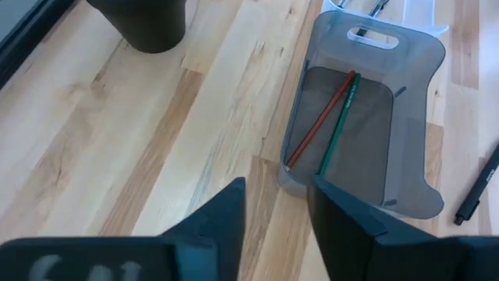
(1) If a card slides sideways across the lens and the reddish-brown pencil at pixel (320, 121) is still visible after the black pen at pixel (472, 201) is hidden, which side did the card come from, left or right?
Solution: right
(2) Would moving the reddish-brown pencil at pixel (320, 121) a bit to the left, as the camera sees it, bring it sideways closer to the black pen at pixel (472, 201)?
Solution: no
(3) From the camera's view, if the gripper moved a little rightward, would the space between it and the thin stick at pixel (338, 128) get smaller or larger?
Solution: smaller
